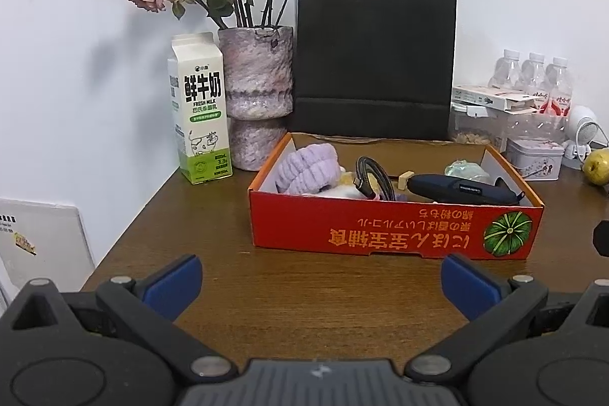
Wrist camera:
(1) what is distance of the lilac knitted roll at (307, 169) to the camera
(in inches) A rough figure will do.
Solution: Roughly 17 in from the viewpoint.
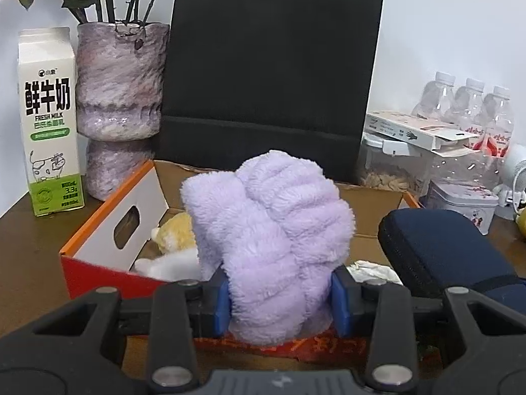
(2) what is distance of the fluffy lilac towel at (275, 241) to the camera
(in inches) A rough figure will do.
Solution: Roughly 5 in from the viewpoint.
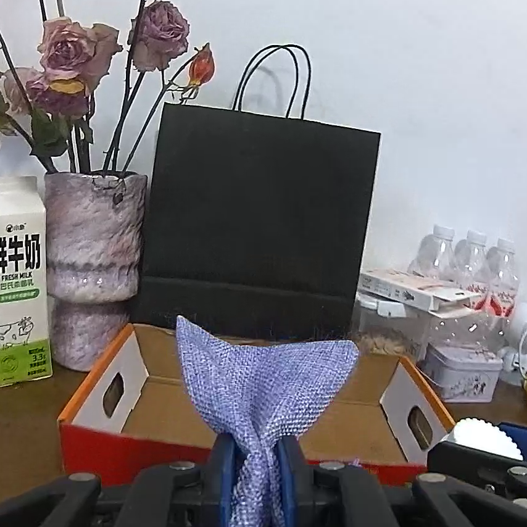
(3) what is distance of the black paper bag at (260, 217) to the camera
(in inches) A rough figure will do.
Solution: Roughly 20 in from the viewpoint.
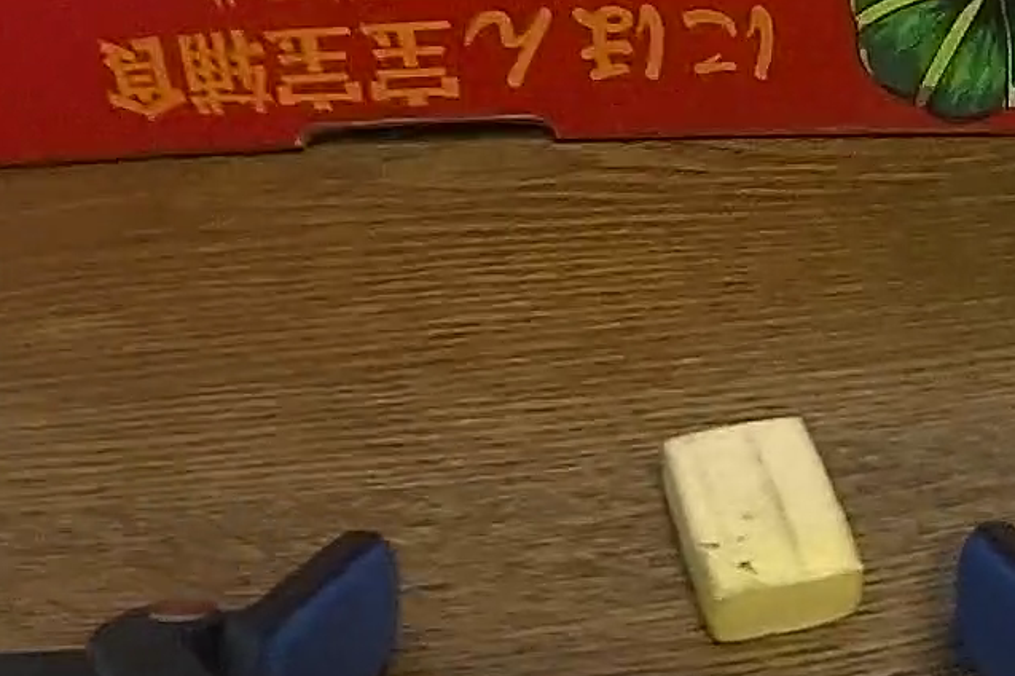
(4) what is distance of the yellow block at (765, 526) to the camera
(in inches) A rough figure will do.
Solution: Roughly 6 in from the viewpoint.
